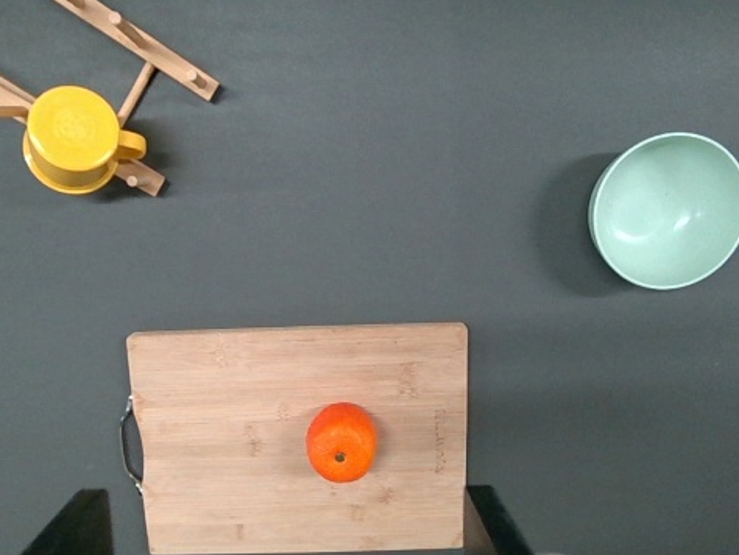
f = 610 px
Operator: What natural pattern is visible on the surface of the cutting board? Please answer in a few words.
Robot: Wood grain with darker flecks
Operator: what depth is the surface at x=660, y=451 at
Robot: 63.4 cm.
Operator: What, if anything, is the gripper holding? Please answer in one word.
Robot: Nothing
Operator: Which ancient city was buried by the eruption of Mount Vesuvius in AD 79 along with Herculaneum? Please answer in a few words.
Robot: Pompeii
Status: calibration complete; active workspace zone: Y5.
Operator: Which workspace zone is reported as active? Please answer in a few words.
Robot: Zone Y5
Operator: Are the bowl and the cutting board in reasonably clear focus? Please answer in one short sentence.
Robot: Yes, both are in reasonably clear focus.
